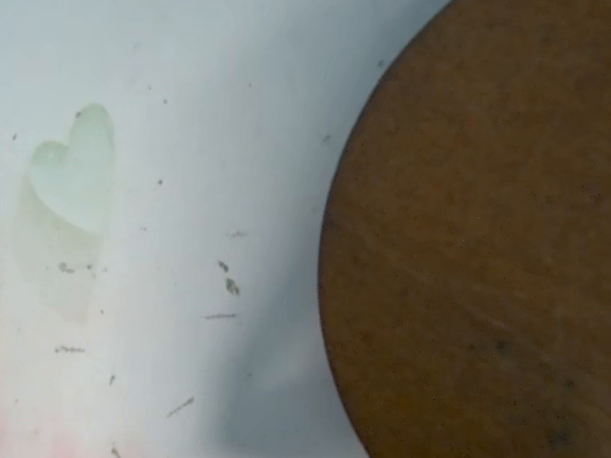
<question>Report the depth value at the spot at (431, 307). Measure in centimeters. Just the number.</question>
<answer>8.8</answer>
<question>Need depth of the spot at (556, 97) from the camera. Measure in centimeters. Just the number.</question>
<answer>8.5</answer>
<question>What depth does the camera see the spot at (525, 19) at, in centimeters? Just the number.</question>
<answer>8.8</answer>
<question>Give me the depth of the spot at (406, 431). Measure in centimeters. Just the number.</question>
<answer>8.6</answer>
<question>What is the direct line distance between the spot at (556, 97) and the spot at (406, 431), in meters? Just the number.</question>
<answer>0.060</answer>
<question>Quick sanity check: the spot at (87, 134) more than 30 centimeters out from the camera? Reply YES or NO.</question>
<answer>NO.</answer>
